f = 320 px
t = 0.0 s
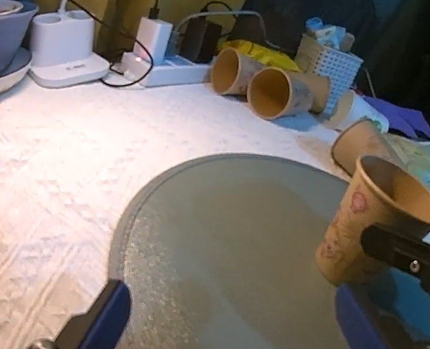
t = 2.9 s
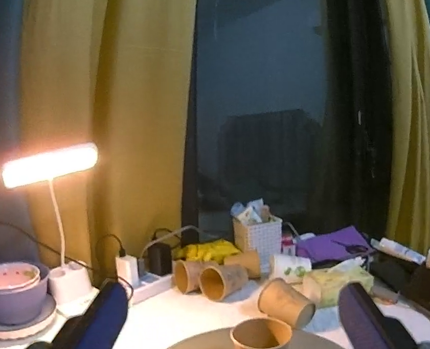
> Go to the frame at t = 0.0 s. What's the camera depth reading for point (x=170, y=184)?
0.244 m
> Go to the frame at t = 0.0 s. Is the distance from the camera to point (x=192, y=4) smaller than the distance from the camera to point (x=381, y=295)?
no
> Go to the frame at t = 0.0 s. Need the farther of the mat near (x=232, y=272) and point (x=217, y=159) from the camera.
point (x=217, y=159)
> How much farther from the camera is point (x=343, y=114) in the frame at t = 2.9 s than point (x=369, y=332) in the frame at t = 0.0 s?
1.182 m
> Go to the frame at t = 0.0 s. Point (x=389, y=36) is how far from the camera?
0.927 m
